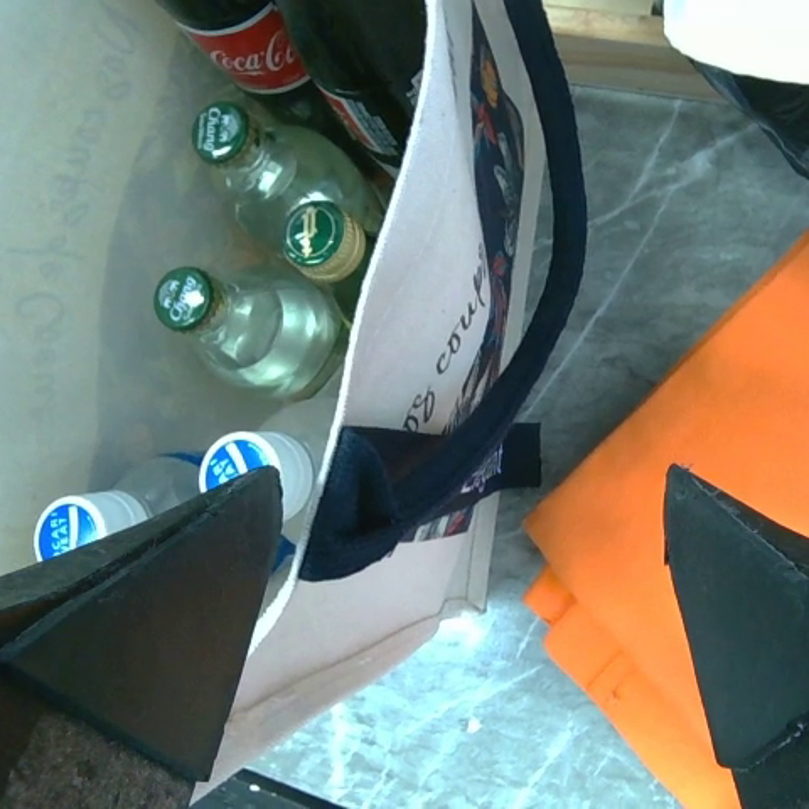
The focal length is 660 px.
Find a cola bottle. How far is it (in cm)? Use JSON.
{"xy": [361, 46], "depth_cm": 24.2}
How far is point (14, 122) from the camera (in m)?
0.243
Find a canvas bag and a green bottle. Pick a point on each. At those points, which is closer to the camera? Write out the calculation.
Canvas bag: at (83, 198), depth: about 27.4 cm
Green bottle: at (267, 329), depth: about 30.1 cm
Comparison: 27.4 < 30.1
Closer to the camera: canvas bag
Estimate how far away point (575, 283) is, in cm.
28.1
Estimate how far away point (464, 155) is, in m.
0.199
